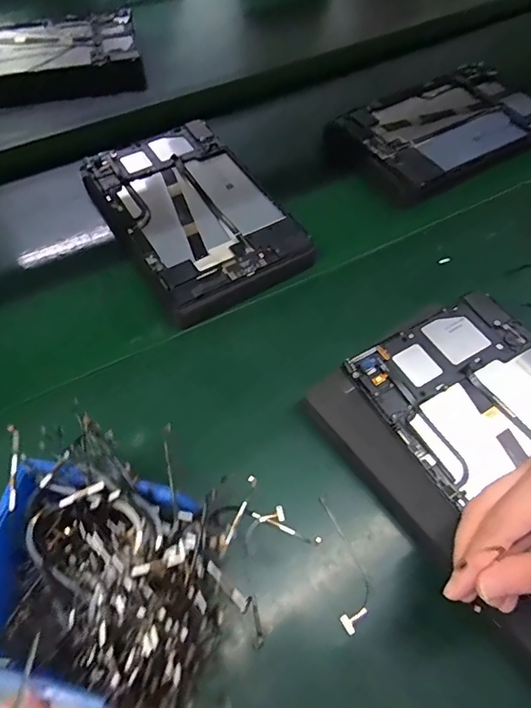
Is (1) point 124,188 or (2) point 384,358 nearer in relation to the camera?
(2) point 384,358

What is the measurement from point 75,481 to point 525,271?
44.3 cm

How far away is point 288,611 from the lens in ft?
1.056

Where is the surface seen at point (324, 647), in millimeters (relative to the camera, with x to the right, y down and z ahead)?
(37, 188, 313)

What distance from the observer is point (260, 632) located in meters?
0.315

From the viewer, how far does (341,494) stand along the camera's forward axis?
360mm

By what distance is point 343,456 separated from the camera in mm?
371

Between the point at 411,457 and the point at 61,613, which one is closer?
the point at 61,613

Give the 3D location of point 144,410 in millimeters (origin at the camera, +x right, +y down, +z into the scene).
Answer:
(-105, 50, 419)

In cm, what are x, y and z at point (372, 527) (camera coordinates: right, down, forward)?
(7.6, 12.3, 34.7)

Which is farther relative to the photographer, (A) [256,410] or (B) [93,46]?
(B) [93,46]

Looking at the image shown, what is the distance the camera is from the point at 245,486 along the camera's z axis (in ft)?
1.190

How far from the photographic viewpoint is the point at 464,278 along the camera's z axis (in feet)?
1.663

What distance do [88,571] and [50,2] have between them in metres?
1.172

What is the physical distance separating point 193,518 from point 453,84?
0.584 m

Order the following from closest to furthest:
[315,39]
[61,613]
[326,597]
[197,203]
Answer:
[61,613], [326,597], [197,203], [315,39]

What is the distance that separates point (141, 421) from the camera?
0.417 m

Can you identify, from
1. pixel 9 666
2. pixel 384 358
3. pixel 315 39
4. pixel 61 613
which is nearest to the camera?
pixel 9 666

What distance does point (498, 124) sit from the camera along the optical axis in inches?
21.79

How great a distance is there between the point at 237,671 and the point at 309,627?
0.172 ft

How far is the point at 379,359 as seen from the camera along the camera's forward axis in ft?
1.275

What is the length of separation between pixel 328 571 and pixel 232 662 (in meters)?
0.083

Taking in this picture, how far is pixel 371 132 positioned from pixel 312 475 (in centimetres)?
39.4
